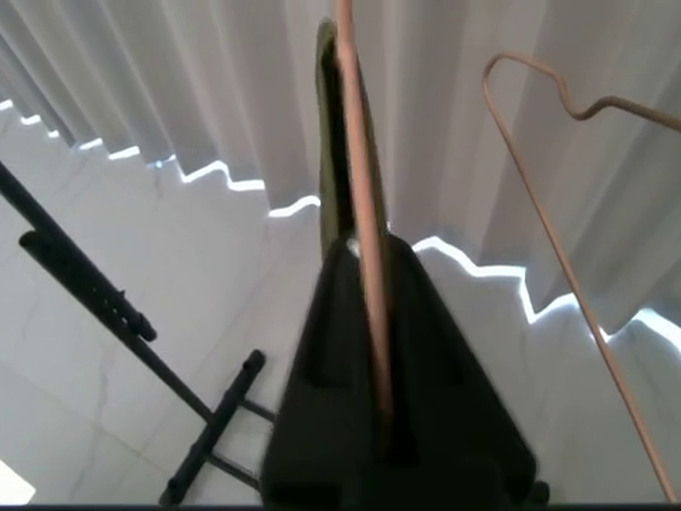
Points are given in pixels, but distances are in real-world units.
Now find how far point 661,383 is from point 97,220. 1667 millimeters
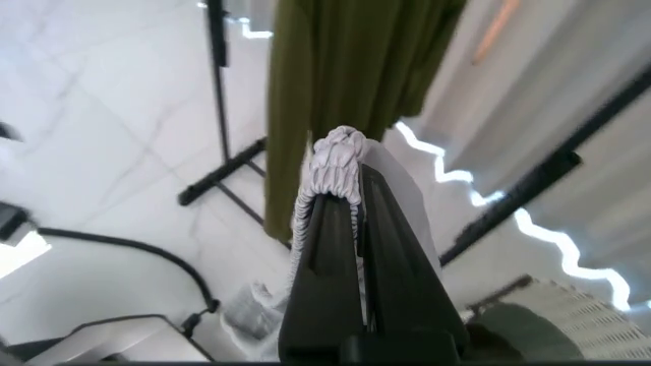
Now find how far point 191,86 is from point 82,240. 753 millimeters
